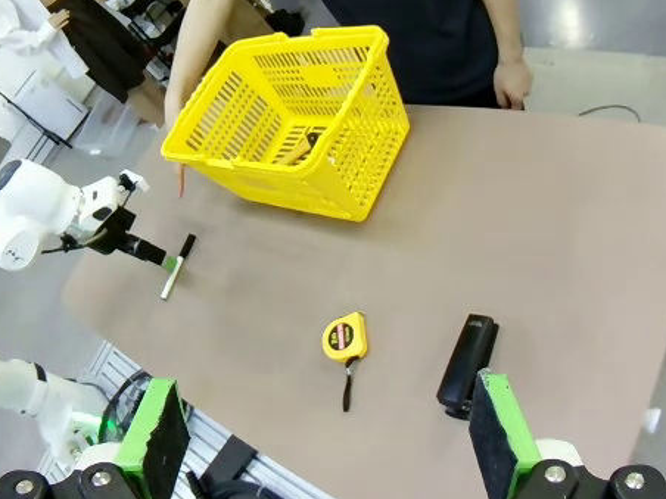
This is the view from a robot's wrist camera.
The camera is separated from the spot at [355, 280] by 29.7 inches.
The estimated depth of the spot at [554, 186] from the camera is 25.3 inches.
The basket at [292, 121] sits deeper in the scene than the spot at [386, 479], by 14.7 inches.
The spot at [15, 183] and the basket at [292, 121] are 19.6 inches apart.
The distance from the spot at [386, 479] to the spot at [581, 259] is 13.5 inches.
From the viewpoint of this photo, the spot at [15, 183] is 27.0 inches away.
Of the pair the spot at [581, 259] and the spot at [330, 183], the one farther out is the spot at [330, 183].
